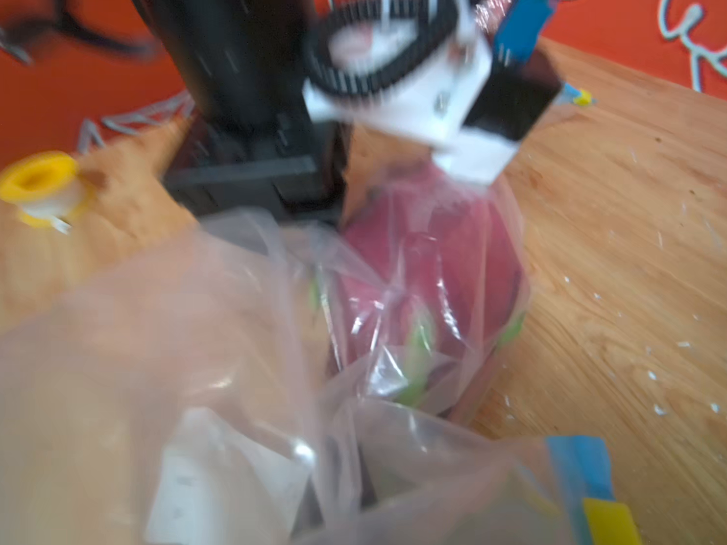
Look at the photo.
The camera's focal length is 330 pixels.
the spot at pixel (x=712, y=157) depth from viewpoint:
30.6 centimetres
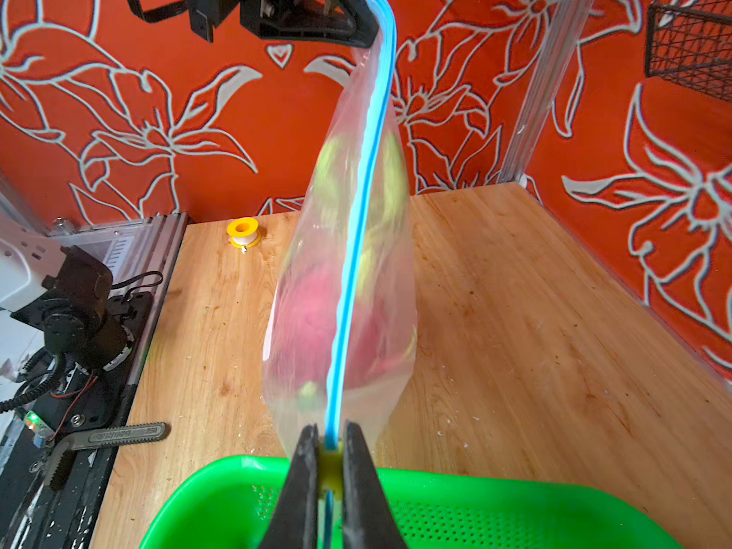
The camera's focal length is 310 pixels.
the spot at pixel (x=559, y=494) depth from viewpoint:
25.1 centimetres
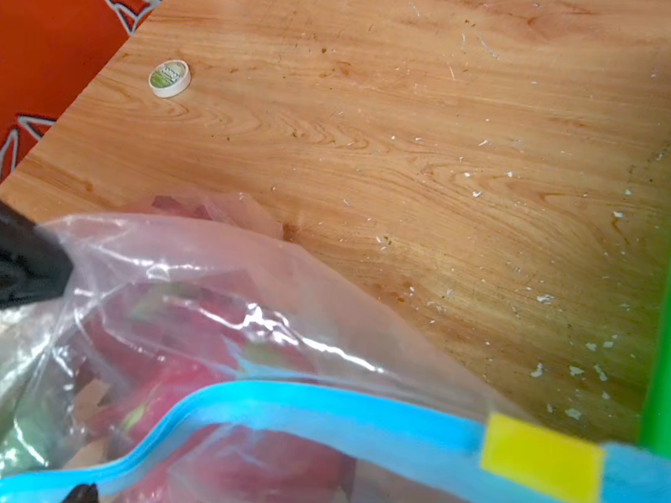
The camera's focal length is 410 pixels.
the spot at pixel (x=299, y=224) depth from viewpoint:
32.9 centimetres
